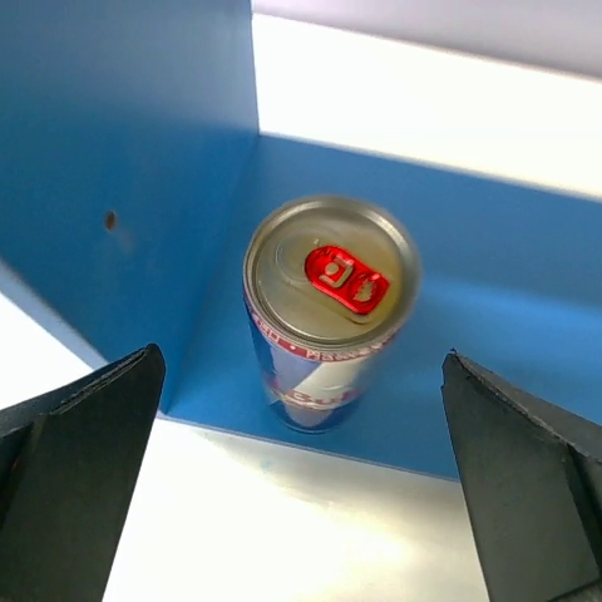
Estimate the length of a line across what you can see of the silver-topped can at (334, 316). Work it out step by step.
Physical size ≈ 4.7 cm
Edges: (244, 264), (385, 346)
Size in pixels = √((385 - 244)² + (346 - 264)²) = 163 px
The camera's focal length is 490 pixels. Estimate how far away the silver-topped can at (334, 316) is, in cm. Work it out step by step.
Distance = focal length · physical size / size in pixels = 490 · 4.7 / 163 = 14.1 cm
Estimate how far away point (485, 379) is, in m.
0.118
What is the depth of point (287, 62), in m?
0.372
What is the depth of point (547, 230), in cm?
31.5
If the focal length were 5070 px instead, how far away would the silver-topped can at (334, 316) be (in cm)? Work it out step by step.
Distance = focal length · physical size / size in pixels = 5070 · 4.7 / 163 = 146.2 cm
